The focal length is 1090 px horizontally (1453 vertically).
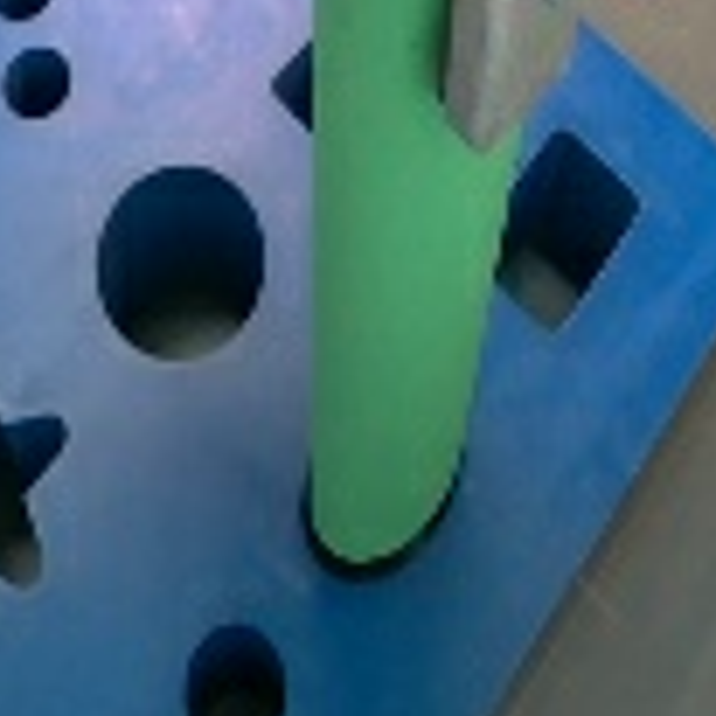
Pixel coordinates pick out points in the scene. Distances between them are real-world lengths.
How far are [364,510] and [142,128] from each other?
108 millimetres

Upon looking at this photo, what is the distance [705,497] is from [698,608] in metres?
0.03

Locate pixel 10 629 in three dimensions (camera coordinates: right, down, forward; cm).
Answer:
(-7.7, 4.5, 24.6)

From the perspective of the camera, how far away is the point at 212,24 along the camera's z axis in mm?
304

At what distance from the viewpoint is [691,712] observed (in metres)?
0.30

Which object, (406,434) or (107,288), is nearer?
(406,434)

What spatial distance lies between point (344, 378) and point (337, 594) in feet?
0.21

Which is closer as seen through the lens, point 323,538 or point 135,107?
point 323,538

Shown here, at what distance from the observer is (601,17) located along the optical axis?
378 mm

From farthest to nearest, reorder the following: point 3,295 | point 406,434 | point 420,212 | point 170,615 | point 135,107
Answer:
point 135,107
point 3,295
point 170,615
point 406,434
point 420,212

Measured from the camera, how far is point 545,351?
0.28 metres

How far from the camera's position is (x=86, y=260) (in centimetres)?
27.7

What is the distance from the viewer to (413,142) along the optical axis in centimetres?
15.4

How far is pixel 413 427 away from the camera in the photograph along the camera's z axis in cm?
21.2

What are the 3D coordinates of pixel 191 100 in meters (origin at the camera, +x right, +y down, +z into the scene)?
(-0.046, -0.053, 0.295)

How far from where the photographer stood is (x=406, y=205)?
6.44 inches

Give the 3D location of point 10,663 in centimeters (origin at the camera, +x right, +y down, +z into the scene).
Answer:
(-7.6, 5.0, 24.4)

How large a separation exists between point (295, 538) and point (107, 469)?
1.81 inches

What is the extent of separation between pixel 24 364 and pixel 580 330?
13.9cm

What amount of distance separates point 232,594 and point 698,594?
0.450 ft

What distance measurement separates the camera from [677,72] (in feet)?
1.22

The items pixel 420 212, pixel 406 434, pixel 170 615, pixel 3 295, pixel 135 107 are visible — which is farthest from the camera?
pixel 135 107

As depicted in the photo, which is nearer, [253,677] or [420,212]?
[420,212]
